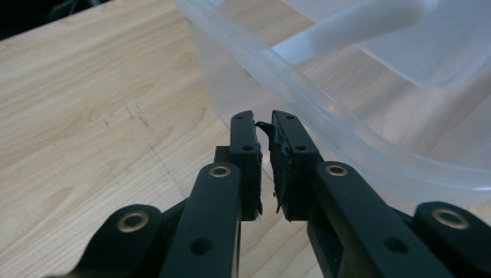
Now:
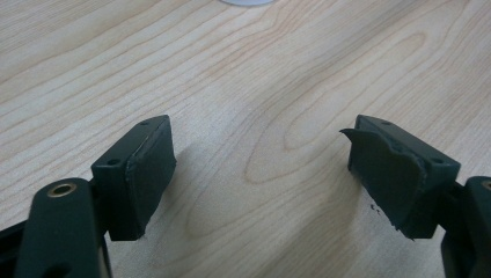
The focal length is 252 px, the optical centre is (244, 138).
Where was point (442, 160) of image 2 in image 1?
on the gripper
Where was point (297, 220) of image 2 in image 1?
out of view
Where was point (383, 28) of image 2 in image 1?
out of view
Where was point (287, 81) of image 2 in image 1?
out of view
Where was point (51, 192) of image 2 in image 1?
on the gripper
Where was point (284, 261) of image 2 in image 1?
out of view
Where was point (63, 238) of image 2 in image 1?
on the gripper
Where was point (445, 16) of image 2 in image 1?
out of view
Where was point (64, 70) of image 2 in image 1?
out of view
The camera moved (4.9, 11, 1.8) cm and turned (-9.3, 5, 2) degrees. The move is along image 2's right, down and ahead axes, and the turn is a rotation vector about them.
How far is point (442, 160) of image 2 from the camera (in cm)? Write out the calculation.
Same point in image 1: it moves with the camera, so can't triangulate
Estimated depth ≈ 6.3 cm
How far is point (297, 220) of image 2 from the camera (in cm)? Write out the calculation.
Same point in image 1: out of view, so can't triangulate
Estimated depth ≈ 9.3 cm
